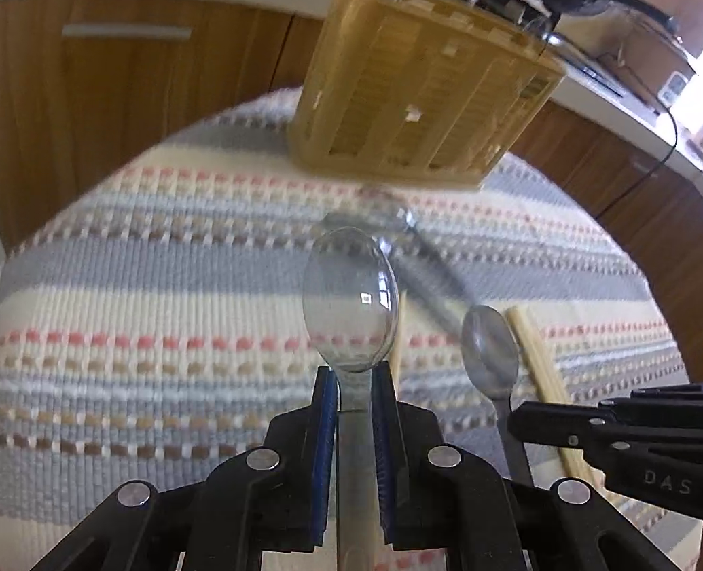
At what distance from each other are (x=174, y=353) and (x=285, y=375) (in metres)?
0.06

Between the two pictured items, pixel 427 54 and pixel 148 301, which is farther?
pixel 427 54

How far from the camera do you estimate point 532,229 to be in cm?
37.5

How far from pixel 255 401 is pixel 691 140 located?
1.55 m

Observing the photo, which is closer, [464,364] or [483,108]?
[464,364]

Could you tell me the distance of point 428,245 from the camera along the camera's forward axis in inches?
12.03

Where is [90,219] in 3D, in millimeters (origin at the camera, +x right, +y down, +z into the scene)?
(-159, -39, 217)

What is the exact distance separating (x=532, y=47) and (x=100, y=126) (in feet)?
1.54

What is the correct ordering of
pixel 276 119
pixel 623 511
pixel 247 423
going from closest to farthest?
pixel 247 423 → pixel 623 511 → pixel 276 119

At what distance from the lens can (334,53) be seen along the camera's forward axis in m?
0.24

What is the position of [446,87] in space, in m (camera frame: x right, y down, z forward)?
(0.065, -0.135, 0.257)

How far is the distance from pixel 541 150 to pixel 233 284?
608mm

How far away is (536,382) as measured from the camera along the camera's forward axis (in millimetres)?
265

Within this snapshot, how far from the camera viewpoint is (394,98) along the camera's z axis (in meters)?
0.26

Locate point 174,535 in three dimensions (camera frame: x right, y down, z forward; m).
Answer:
(-0.033, 0.047, 0.063)

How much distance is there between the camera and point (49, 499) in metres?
0.13

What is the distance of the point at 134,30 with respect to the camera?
1.054 feet

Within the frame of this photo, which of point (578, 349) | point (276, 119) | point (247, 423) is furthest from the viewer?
point (276, 119)

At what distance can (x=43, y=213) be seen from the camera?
18.74 inches

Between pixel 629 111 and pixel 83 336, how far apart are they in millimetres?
829

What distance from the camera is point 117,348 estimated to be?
185 millimetres

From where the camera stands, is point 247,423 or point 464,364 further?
point 464,364

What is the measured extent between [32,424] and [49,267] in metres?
0.09
